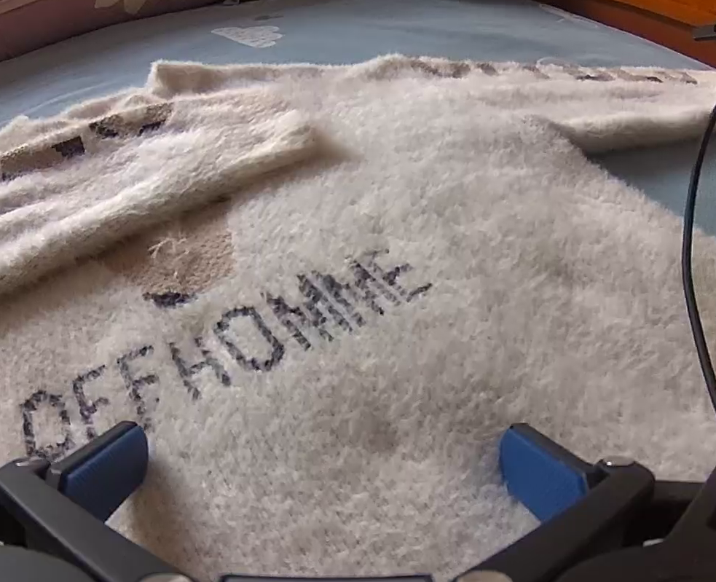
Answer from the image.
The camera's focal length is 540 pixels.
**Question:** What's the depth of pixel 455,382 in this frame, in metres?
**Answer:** 0.17 metres

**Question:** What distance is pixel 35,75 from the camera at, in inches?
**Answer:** 21 inches

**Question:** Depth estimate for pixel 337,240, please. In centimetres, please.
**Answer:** 22 centimetres

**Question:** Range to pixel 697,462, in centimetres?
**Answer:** 14 centimetres

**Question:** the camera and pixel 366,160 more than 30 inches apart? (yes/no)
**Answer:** no

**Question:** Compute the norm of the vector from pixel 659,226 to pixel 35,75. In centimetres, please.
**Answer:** 65 centimetres

